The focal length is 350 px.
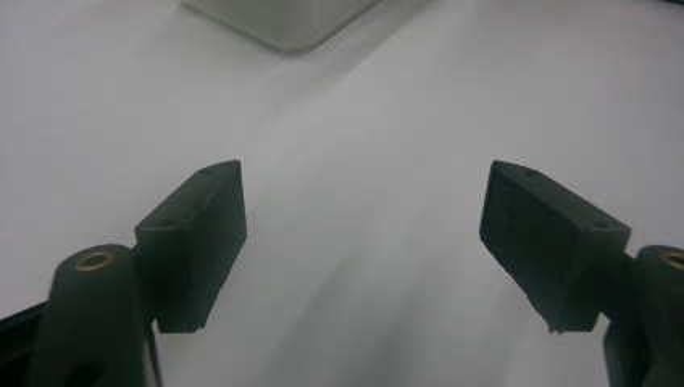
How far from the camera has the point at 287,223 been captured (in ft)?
0.491

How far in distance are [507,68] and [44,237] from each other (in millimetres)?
254

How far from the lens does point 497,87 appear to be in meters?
0.200

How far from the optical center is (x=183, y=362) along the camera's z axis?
0.118m

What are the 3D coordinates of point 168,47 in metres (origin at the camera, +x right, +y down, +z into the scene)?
(-0.114, -0.096, 0.230)

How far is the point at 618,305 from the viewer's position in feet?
0.224

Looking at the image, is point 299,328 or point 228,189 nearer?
point 228,189

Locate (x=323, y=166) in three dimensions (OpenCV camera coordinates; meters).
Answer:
(-0.008, -0.012, 0.167)

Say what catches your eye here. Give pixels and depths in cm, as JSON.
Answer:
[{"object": "tray", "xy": [278, 20], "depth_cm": 20.0}]

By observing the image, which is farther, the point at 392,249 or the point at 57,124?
the point at 57,124

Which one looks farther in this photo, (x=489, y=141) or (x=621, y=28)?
(x=621, y=28)

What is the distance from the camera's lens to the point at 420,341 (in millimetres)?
121

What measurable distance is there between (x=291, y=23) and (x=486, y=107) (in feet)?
0.393

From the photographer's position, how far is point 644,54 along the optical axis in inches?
8.62

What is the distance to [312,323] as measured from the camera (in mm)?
125

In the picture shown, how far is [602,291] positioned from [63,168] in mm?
216

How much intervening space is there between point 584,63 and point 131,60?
11.21 inches

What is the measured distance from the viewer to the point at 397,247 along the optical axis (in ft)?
0.467
